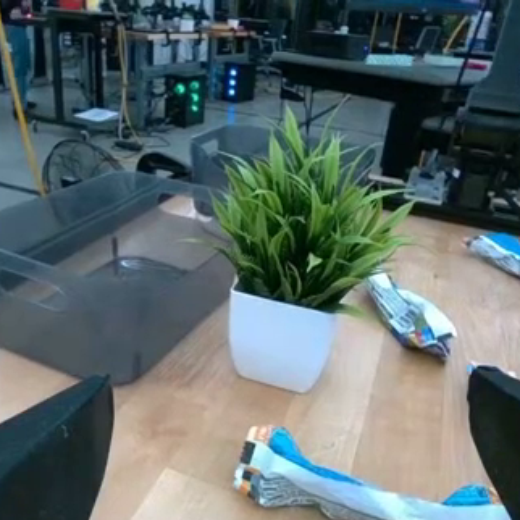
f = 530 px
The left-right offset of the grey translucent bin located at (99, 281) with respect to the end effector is 9 cm left.
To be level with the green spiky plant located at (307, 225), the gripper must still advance 19 cm.
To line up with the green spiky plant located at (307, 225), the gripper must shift right.
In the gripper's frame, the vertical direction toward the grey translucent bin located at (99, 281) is down.
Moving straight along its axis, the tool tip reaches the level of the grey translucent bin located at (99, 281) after 18 cm.
